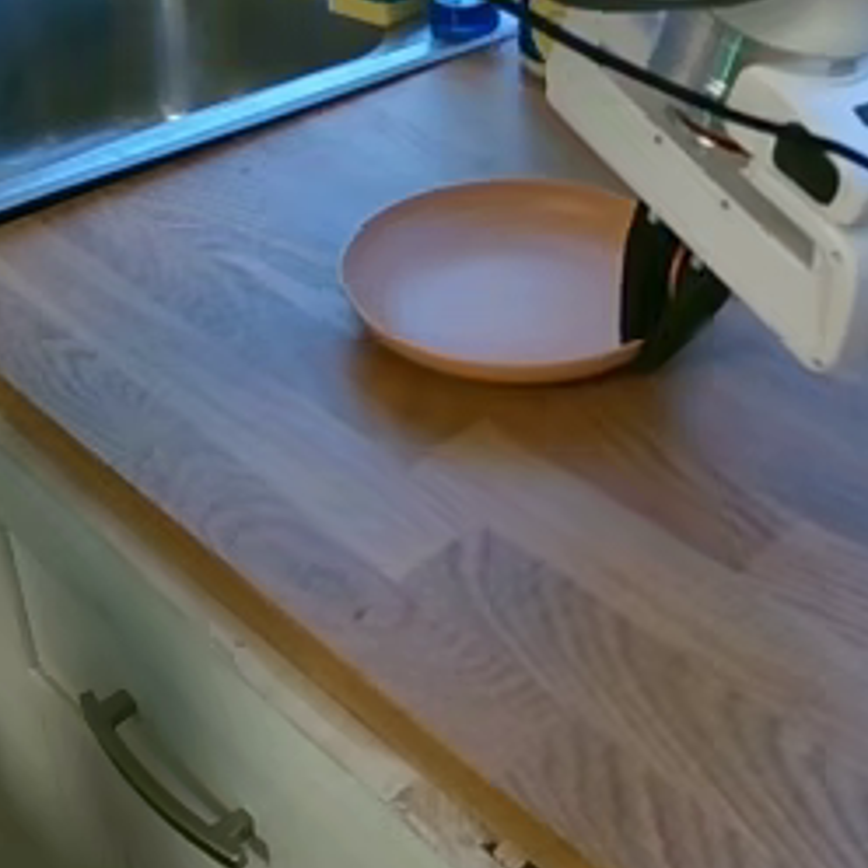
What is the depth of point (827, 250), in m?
0.526
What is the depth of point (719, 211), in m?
0.572
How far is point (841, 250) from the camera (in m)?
0.512
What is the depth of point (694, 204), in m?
0.583
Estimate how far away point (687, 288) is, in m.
0.615
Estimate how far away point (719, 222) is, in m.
0.574
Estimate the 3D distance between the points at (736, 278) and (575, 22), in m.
0.136
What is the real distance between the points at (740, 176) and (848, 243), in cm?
6.6
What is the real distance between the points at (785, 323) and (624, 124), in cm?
11.5
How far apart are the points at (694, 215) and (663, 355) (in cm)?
8.7
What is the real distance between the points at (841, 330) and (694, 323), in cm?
10.9
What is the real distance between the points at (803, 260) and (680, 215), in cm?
6.8
